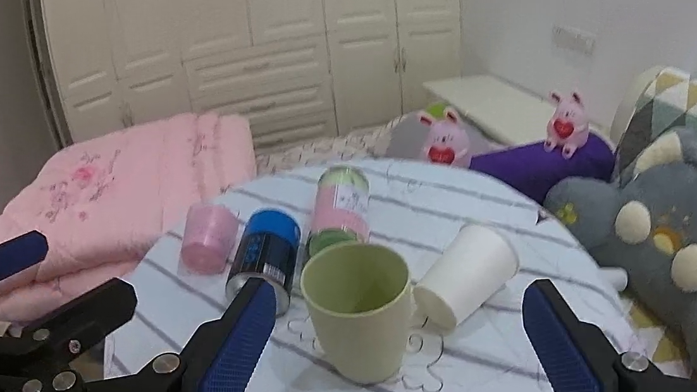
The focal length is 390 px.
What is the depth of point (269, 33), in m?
1.86
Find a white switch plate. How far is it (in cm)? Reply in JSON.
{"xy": [574, 40], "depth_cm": 133.0}
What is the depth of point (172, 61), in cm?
173.1
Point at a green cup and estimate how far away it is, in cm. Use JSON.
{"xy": [357, 287], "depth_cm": 31.7}
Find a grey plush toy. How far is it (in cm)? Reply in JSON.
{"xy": [687, 231], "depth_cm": 62.4}
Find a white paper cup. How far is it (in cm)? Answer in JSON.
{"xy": [479, 259], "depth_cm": 34.1}
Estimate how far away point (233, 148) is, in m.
1.32
